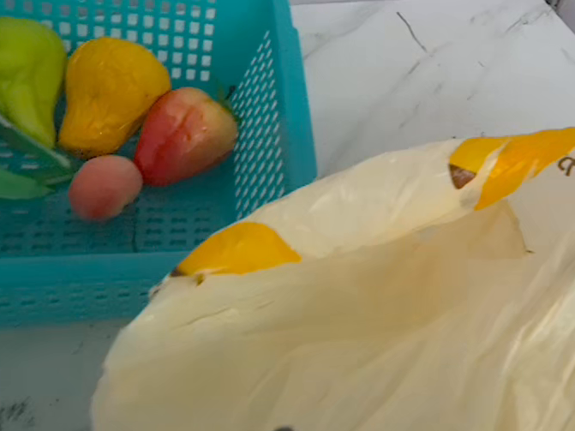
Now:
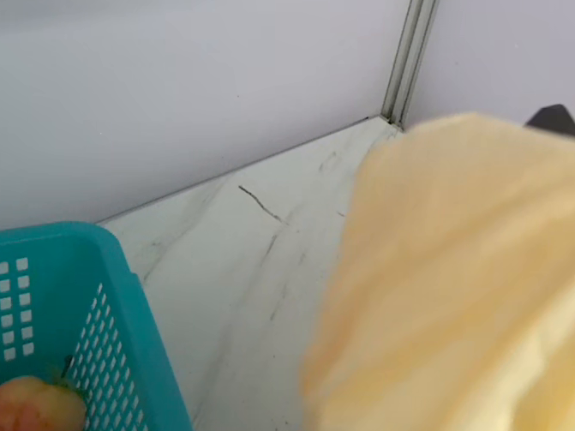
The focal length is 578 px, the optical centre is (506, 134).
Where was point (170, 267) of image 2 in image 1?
[325, 58]
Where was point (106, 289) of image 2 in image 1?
[271, 35]
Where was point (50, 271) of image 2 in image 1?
[232, 20]
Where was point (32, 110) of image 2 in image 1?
out of view
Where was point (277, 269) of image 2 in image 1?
[414, 89]
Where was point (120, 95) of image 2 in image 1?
out of view
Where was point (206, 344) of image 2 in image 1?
[341, 127]
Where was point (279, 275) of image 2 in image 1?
[415, 94]
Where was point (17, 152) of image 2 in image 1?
out of view
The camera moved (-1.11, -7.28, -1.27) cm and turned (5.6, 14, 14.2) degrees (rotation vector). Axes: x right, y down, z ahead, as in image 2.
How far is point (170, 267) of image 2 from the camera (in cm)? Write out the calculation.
Match in image 1: (325, 58)
Lens distortion: small, but non-square pixels can throw off triangulation
Estimated depth ≈ 55.5 cm
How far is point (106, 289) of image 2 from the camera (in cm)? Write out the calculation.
Match in image 1: (271, 35)
Lens distortion: small, but non-square pixels can throw off triangulation
Estimated depth ≈ 40.4 cm
